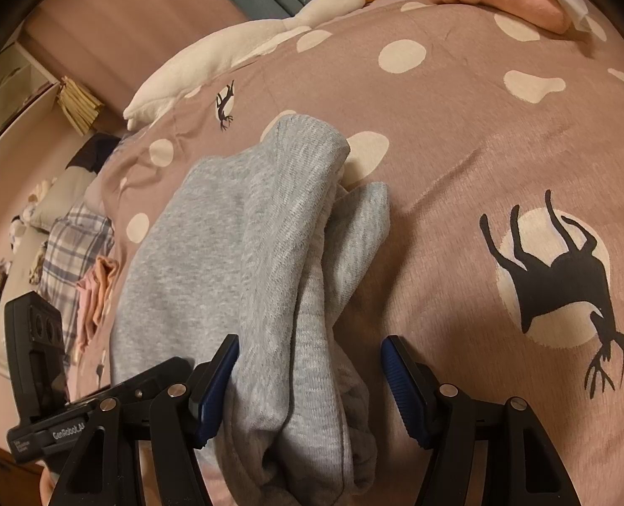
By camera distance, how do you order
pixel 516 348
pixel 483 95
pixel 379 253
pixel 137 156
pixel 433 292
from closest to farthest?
pixel 516 348
pixel 433 292
pixel 379 253
pixel 483 95
pixel 137 156

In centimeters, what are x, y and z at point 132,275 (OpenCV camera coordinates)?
(-13.7, 1.4, 16.1)

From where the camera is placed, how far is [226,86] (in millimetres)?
413

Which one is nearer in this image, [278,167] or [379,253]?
[278,167]

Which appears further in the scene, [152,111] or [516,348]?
[152,111]

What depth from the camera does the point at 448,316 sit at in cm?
10.0

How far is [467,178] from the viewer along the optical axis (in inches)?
4.98

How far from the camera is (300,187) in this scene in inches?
3.46

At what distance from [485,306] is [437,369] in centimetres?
3.5

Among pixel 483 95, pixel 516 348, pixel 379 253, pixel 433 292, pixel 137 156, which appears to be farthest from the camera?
pixel 137 156

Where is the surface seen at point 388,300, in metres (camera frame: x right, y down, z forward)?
(0.037, 0.023, 0.120)

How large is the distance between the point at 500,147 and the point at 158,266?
24.1 centimetres

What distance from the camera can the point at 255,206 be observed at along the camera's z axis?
12.4 centimetres

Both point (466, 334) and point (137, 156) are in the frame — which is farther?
point (137, 156)

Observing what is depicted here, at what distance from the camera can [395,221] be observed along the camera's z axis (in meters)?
0.14

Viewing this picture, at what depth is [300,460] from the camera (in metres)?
0.07

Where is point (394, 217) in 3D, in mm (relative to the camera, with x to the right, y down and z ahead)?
(47, -21, 141)

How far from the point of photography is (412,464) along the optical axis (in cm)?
7.2

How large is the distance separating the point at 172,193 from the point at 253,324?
0.51 meters

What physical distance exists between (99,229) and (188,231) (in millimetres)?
983

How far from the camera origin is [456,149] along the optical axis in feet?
0.47

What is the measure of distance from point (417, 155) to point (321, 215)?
4.49 inches

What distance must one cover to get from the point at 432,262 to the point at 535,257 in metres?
0.05
